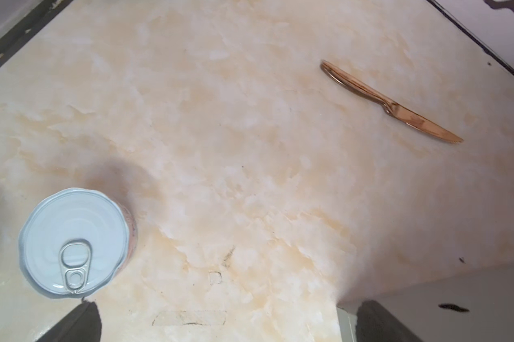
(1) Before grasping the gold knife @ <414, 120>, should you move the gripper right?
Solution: yes
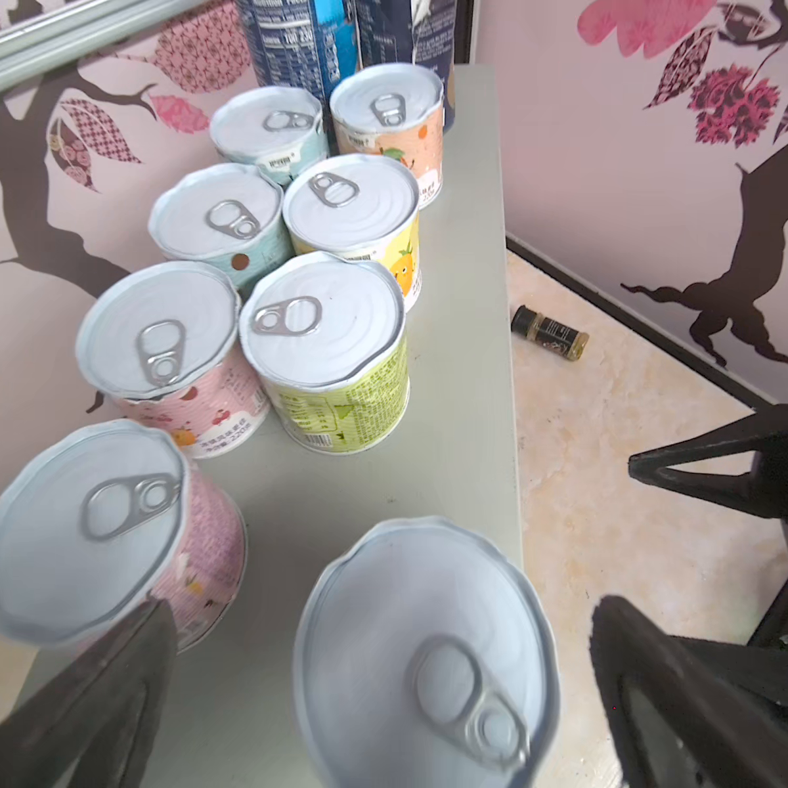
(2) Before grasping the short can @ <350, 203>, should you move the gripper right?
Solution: no
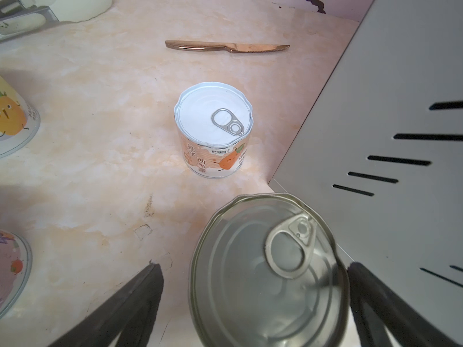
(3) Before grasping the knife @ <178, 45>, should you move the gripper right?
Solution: no
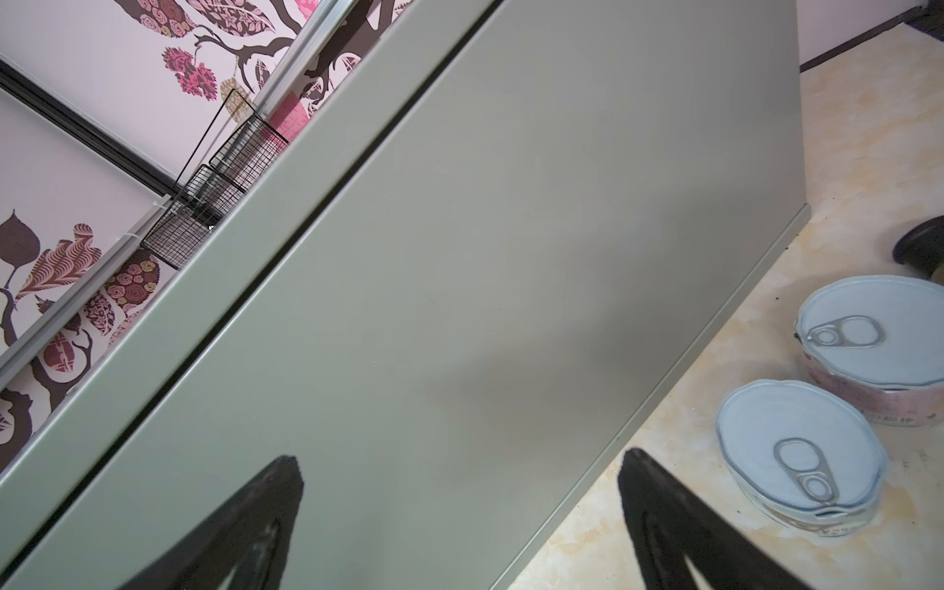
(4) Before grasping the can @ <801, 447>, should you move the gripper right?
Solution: yes
